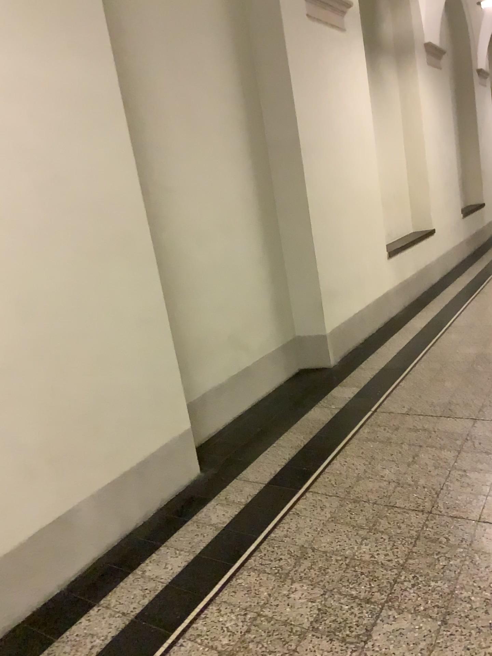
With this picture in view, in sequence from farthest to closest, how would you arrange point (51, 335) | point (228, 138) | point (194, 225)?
1. point (228, 138)
2. point (194, 225)
3. point (51, 335)

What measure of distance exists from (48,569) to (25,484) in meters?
0.40

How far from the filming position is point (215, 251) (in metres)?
3.75

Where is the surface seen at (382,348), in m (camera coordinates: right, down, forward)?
(1.22, 0.25, 4.84)

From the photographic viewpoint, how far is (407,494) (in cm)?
256

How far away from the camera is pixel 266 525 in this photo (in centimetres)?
252

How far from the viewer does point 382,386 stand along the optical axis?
3969mm

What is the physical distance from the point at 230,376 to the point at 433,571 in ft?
6.83

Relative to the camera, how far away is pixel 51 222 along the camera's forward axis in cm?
233

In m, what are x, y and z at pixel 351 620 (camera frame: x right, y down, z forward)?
(0.37, 1.03, 1.88)

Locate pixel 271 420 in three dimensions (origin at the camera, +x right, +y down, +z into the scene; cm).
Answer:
(18, 68, 372)

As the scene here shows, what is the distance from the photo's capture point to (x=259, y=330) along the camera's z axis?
13.8 ft

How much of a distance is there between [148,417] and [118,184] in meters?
1.18

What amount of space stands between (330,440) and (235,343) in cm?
105

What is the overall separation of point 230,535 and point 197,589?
36 cm

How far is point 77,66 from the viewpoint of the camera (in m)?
2.46

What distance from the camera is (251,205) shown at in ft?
13.6

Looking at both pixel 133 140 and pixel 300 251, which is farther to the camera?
pixel 300 251

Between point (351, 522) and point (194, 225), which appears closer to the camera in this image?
point (351, 522)

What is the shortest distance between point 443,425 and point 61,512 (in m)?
2.12

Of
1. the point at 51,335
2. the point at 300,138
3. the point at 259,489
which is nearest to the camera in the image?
the point at 51,335

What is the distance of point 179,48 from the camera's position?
3.45 metres

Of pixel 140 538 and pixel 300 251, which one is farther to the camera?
pixel 300 251
